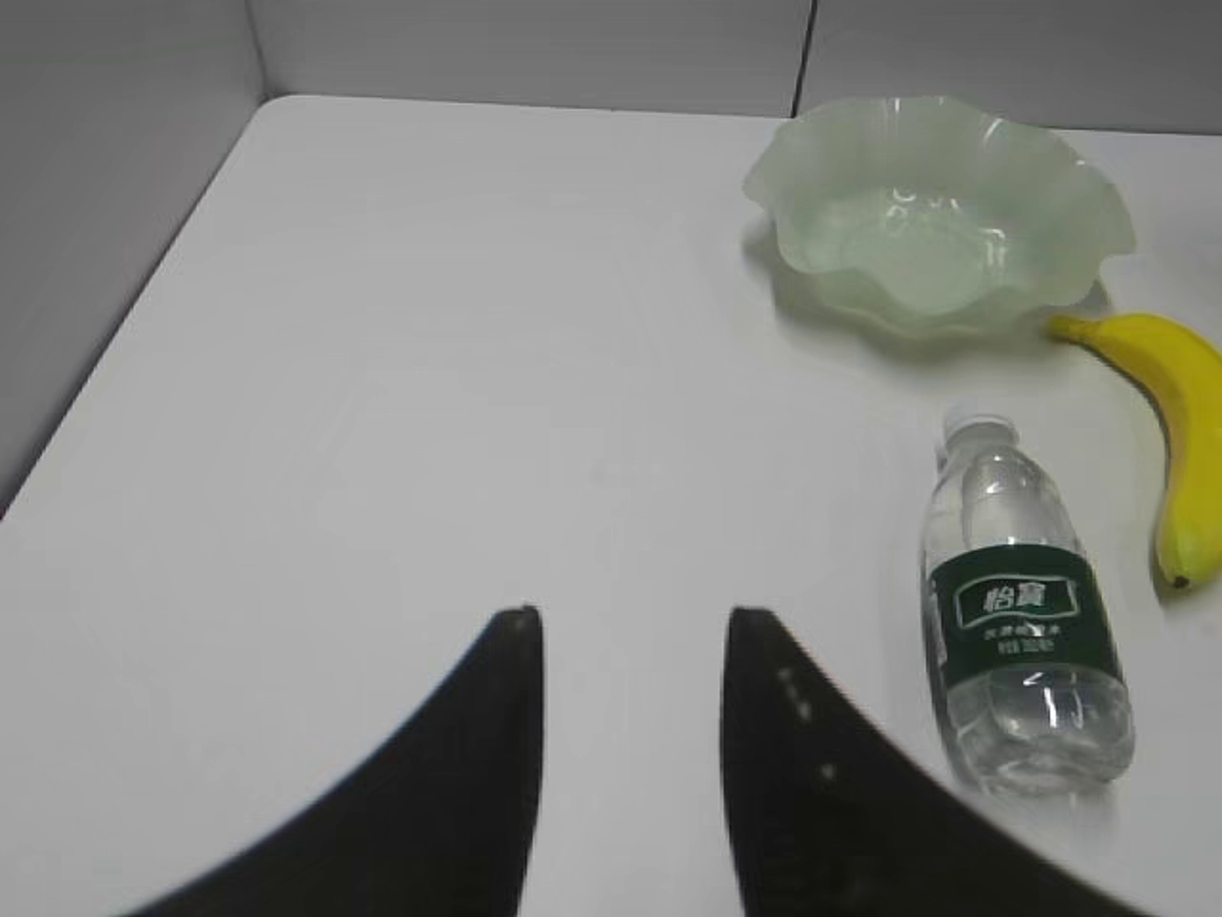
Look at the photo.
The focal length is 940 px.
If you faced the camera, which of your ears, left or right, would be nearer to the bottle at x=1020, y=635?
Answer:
left
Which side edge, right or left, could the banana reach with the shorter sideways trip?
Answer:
right
